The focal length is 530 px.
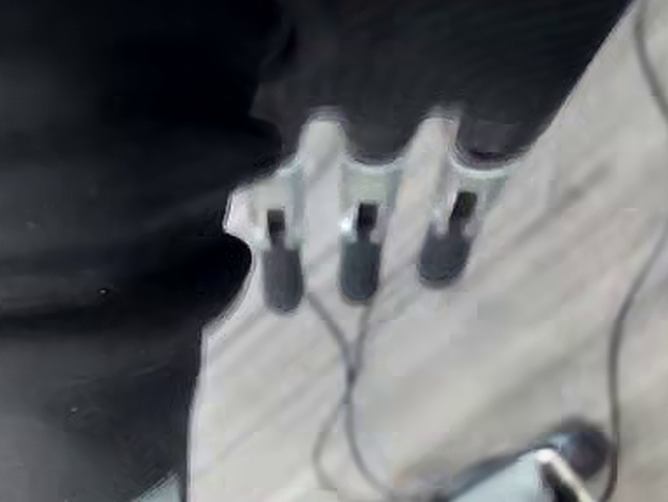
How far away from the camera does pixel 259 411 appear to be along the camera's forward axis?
62.9 cm

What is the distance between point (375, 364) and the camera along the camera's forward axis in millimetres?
607

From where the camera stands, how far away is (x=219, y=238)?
0.236ft

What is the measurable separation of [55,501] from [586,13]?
108mm

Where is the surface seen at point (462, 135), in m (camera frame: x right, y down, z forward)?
(0.028, -0.025, 0.118)

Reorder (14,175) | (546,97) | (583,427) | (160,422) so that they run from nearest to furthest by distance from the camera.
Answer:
(14,175), (160,422), (546,97), (583,427)

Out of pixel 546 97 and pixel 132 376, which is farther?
pixel 546 97

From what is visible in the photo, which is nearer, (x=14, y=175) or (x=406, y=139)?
(x=14, y=175)

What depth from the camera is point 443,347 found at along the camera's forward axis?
0.592m

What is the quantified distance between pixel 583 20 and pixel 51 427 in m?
0.095

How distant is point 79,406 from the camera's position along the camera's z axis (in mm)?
64

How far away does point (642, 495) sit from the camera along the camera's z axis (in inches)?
20.16

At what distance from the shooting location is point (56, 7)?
46mm

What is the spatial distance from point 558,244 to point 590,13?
0.545 metres

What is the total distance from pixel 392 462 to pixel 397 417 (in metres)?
0.052

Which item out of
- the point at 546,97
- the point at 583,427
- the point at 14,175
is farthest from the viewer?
the point at 583,427

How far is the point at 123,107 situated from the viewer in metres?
0.052

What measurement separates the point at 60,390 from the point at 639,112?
2.171ft

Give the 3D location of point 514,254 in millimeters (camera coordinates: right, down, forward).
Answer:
(203, 5, 594)

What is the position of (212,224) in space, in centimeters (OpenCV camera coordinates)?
(-1.6, -0.3, 6.9)

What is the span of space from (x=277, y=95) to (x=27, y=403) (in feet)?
0.180

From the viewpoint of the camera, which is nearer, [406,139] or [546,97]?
[546,97]

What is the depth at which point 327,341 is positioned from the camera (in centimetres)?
62.7
